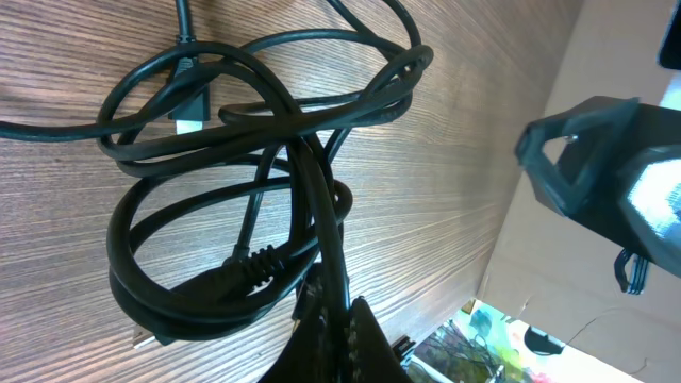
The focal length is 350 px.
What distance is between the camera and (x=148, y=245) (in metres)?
0.201

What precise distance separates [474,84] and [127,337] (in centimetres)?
45.2

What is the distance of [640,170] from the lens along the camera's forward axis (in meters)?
0.115

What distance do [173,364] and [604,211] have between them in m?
0.290

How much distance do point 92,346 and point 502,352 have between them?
2483 millimetres

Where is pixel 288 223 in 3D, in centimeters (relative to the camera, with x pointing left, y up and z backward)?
(4.3, -2.6, -28.2)

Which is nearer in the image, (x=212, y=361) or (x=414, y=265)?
(x=212, y=361)

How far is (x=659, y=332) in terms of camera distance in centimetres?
67.5

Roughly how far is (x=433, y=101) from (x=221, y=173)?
0.861ft

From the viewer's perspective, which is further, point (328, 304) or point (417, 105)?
point (417, 105)

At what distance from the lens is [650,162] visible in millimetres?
114

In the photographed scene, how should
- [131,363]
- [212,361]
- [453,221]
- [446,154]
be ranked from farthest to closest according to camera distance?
[453,221]
[446,154]
[212,361]
[131,363]

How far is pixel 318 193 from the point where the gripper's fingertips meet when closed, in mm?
34

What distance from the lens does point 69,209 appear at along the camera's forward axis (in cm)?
16.5

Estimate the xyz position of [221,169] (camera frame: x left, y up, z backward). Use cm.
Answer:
(7.5, 1.4, -21.8)

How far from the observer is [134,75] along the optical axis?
15.8 centimetres

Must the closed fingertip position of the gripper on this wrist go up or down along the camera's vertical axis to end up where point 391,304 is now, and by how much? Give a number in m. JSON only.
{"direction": "down", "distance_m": 0.130}

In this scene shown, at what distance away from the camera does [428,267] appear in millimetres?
560

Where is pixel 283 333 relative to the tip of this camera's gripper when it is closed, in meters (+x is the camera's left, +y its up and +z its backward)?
(0.054, -0.101, -0.233)

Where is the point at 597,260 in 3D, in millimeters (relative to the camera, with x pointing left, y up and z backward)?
(-545, -144, -727)

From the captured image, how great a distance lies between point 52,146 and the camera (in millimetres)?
152

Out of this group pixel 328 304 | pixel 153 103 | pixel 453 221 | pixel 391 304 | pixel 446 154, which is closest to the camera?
pixel 328 304

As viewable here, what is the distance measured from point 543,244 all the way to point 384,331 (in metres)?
0.491

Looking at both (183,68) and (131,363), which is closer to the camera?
(183,68)

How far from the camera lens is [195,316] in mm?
93

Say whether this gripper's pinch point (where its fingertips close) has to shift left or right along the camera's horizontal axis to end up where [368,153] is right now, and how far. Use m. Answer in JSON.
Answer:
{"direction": "right", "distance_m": 0.027}

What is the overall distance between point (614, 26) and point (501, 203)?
0.411 meters
